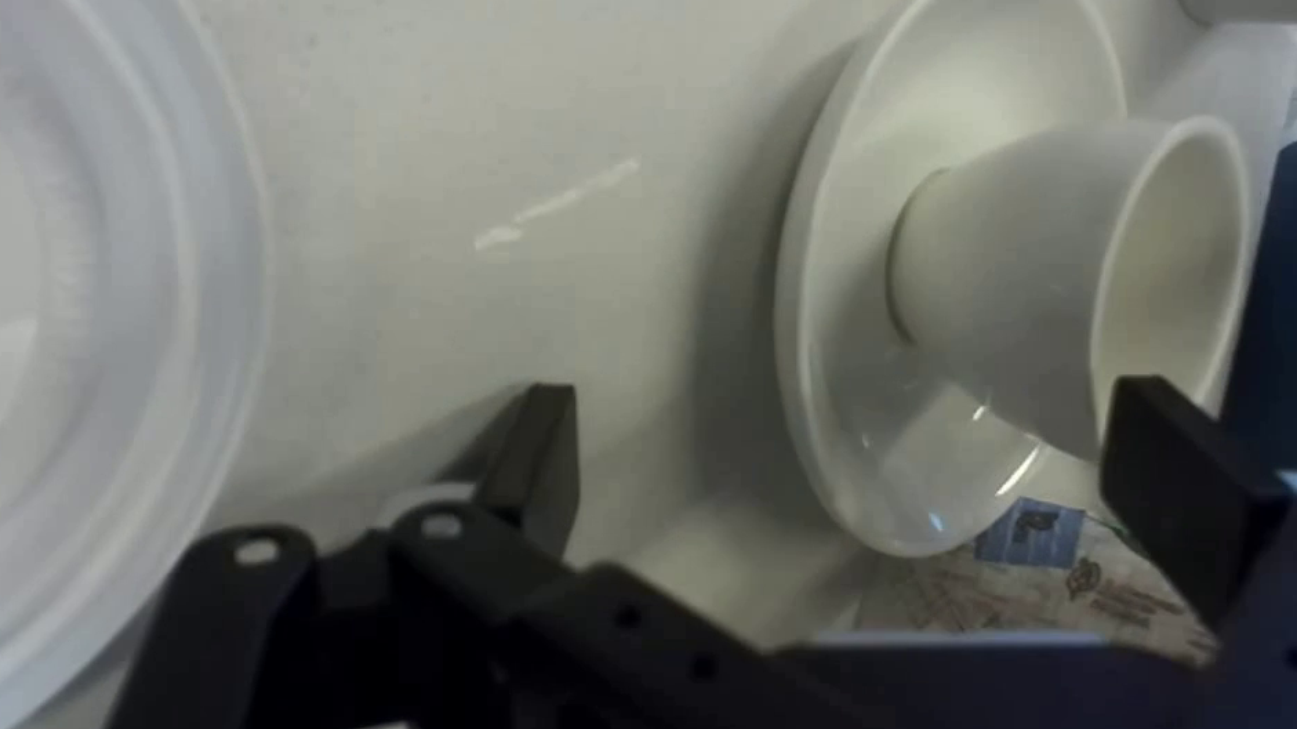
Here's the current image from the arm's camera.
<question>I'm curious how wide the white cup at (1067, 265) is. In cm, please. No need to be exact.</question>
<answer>About 7 cm.</answer>
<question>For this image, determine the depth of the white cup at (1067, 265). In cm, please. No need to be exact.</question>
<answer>About 17 cm from the camera.</answer>
